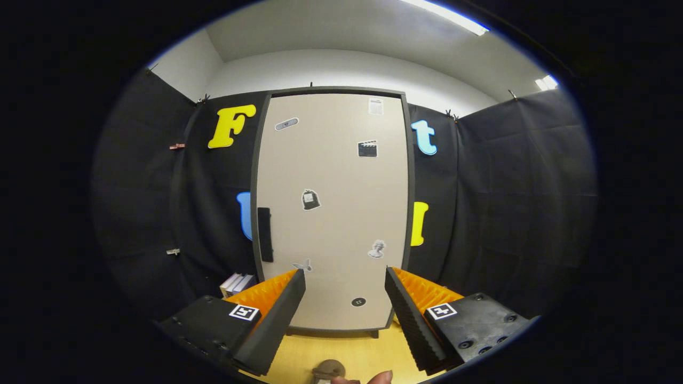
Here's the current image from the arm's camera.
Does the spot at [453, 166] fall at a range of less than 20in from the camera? no
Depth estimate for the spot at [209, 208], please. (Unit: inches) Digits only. 27.0
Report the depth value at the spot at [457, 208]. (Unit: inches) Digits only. 45.7
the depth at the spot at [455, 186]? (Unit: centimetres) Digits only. 116.6
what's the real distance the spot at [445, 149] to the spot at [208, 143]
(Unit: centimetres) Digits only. 158.7
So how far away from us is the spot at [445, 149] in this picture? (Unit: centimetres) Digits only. 115.0
